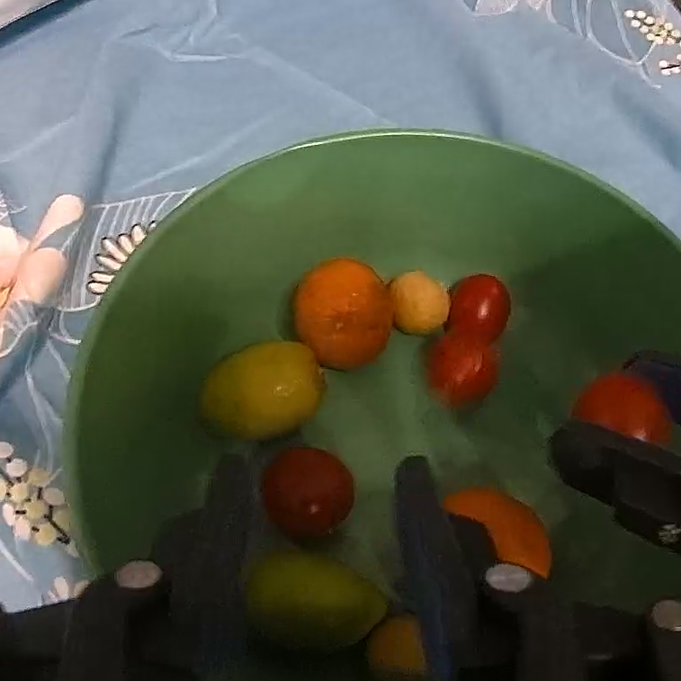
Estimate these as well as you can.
Operator: gripper aperture needed for the red tomato at pixel (x=307, y=486)? Answer in a sentence.
Robot: The width of the red tomato at pixel (x=307, y=486) is 0.030 m.
Operator: Let's figure out how wide the green fruit at pixel (x=266, y=389) is. Answer in a sentence.
Robot: In reality, the green fruit at pixel (x=266, y=389) is 0.044 m wide.
Operator: how far apart the green fruit at pixel (x=266, y=389) and the green bowl at pixel (x=601, y=283)
Answer in a sentence.
Robot: The actual distance between the green fruit at pixel (x=266, y=389) and the green bowl at pixel (x=601, y=283) is close to 0.131 m.
